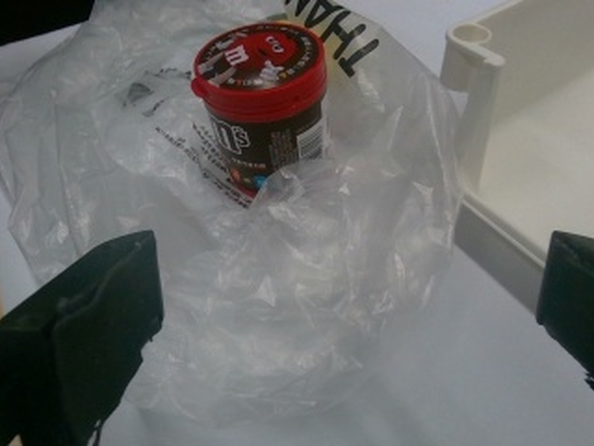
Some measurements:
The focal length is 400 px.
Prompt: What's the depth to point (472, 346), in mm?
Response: 173 mm

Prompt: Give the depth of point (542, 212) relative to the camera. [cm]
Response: 20.8 cm

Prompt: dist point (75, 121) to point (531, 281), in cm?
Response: 24.8 cm

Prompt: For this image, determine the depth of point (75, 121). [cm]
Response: 22.1 cm

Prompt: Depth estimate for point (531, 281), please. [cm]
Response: 18.6 cm

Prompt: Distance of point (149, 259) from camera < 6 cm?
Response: nope

